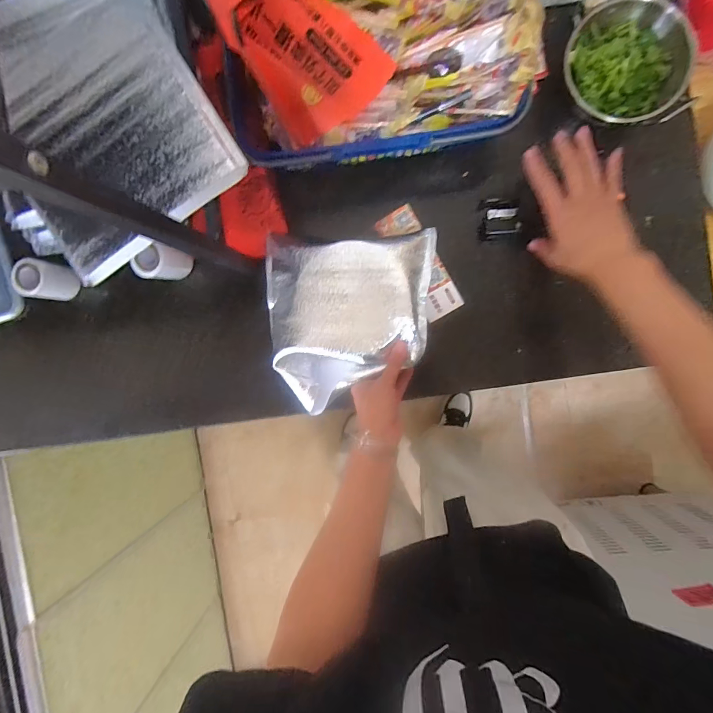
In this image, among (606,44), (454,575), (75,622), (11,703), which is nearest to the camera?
(454,575)

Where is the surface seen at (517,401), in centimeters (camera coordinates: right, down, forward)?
(53.1, 14.8, 128.3)

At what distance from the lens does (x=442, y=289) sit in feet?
1.742

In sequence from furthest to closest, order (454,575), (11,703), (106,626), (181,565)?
(181,565) → (106,626) → (11,703) → (454,575)

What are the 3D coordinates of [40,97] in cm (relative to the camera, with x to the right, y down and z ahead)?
(-35.4, -28.9, 43.5)

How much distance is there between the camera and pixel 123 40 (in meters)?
0.431

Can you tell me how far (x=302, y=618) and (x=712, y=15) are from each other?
0.850 m

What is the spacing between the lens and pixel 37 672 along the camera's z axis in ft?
2.292

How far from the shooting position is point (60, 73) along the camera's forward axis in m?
0.433

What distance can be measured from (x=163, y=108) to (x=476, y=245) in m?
0.409

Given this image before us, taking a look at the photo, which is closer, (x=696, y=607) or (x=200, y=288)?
(x=200, y=288)

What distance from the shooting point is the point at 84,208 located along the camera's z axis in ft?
0.848

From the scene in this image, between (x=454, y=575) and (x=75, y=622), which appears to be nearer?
(x=454, y=575)

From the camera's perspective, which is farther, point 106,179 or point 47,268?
point 47,268

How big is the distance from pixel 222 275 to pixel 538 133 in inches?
19.10

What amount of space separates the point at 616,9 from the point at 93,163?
2.076 feet

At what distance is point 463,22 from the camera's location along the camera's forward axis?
41.1cm

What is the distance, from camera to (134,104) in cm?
43.0

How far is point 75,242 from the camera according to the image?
45.5 cm

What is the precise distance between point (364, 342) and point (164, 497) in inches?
37.83

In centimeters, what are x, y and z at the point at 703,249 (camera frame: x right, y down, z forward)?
(44.7, -13.8, 50.2)

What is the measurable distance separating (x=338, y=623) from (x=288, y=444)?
1025 mm

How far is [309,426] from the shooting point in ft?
4.336
